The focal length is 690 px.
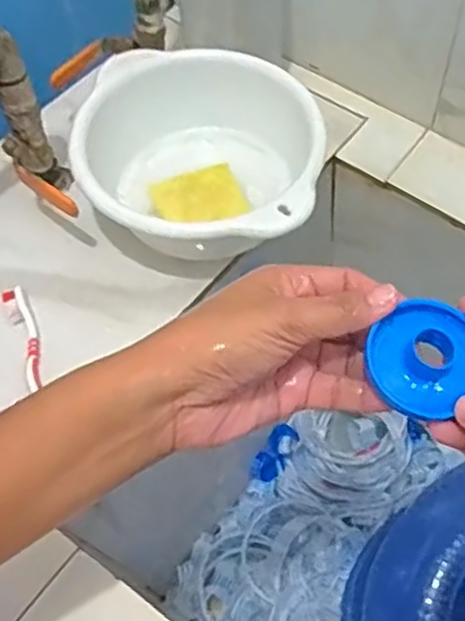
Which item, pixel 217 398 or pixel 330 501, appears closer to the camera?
pixel 217 398

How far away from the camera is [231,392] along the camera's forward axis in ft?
0.98

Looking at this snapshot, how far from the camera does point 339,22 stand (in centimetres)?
66.8

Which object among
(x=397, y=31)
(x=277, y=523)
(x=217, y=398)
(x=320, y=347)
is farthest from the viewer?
(x=277, y=523)

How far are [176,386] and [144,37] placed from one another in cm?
45.4

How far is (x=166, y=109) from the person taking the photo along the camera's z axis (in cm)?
63.9

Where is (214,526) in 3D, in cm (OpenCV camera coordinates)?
(-2.0, 26.8, 85.1)

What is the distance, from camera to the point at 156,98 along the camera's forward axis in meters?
0.63

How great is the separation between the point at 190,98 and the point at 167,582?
0.55 meters

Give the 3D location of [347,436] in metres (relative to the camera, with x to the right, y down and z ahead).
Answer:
(0.147, 0.159, 0.861)

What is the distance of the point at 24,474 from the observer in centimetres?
29.0

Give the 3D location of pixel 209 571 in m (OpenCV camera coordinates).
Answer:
(-0.026, 0.310, 0.817)

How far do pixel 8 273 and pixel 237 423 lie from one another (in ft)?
1.24

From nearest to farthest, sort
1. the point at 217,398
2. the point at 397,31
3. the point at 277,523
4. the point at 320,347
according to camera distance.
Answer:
the point at 217,398
the point at 320,347
the point at 397,31
the point at 277,523

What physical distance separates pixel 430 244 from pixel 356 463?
33.7 cm

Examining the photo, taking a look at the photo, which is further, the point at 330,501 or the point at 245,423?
the point at 330,501

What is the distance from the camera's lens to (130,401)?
11.39 inches

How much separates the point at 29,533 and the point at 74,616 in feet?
0.63

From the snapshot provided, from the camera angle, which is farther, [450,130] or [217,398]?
[450,130]

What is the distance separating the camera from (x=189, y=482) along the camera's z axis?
80.6cm

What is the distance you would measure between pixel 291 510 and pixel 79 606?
42.6 cm

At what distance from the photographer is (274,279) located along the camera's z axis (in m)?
0.32

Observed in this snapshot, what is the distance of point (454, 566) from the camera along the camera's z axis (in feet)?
1.36
